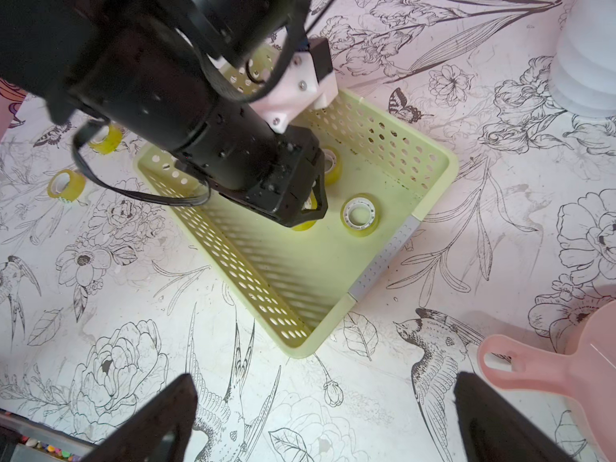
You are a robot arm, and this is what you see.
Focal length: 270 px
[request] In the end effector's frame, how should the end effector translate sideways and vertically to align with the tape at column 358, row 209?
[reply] 35 millimeters to the right / 27 millimeters down
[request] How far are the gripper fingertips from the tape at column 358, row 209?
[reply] 240 millimeters
